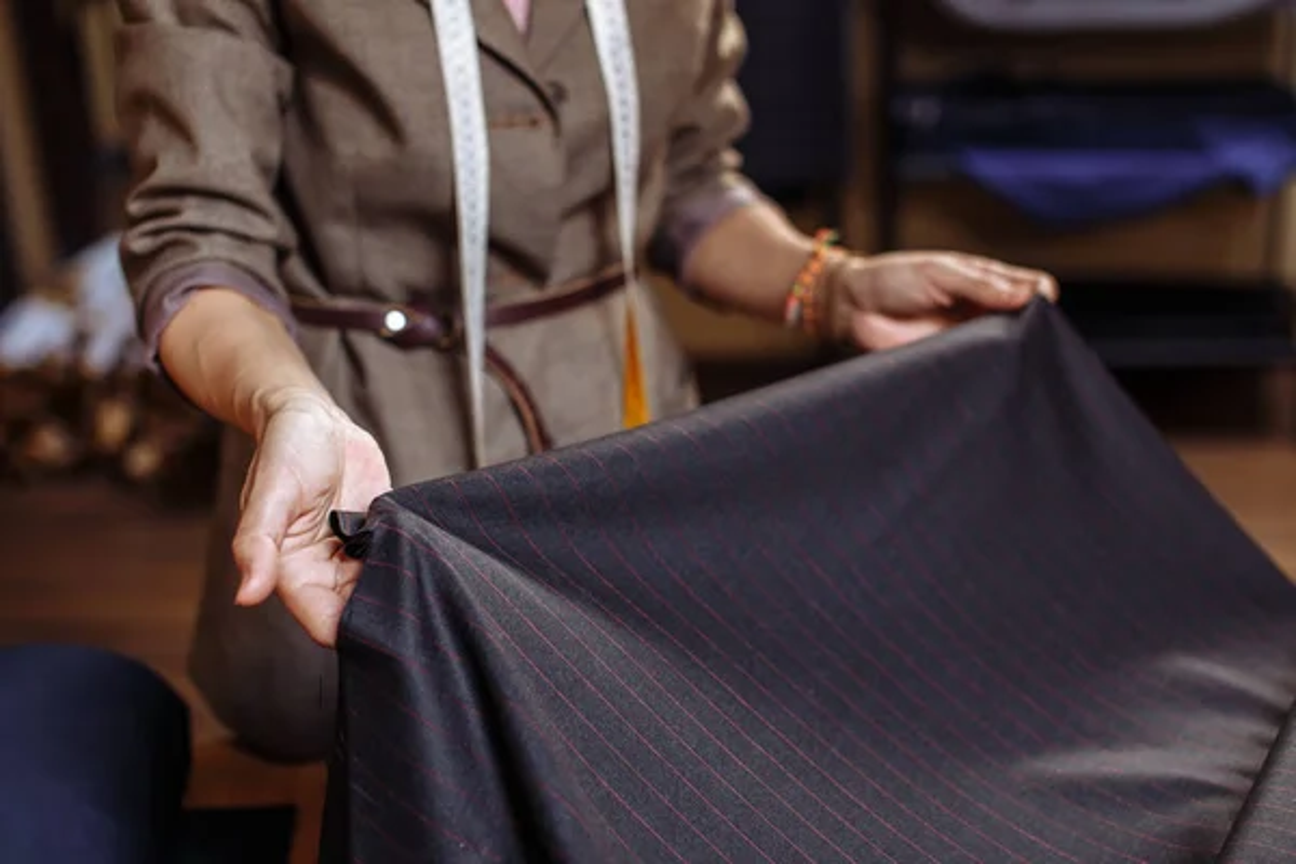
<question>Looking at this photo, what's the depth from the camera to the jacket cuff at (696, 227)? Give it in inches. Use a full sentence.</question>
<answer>The distance from the camera to the jacket cuff at (696, 227) is 66.9 in.</answer>
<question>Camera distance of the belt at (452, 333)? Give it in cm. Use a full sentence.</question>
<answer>From where the picture was taken, the belt at (452, 333) is about 156.1 cm away.</answer>
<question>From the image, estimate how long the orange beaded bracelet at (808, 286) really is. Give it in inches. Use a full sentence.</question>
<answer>The estimated length of the orange beaded bracelet at (808, 286) is 2.9 in.</answer>
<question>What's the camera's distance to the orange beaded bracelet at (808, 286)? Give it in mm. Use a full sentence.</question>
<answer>From the viewpoint of this photo, the orange beaded bracelet at (808, 286) is 1636 mm away.</answer>
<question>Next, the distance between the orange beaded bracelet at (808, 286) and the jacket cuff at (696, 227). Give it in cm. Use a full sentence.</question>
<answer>The vector from the orange beaded bracelet at (808, 286) to the jacket cuff at (696, 227) has a length of 11.2 cm.</answer>
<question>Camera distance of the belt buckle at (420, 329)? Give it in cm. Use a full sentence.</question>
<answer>The belt buckle at (420, 329) has a depth from the camera of 154.7 cm.</answer>
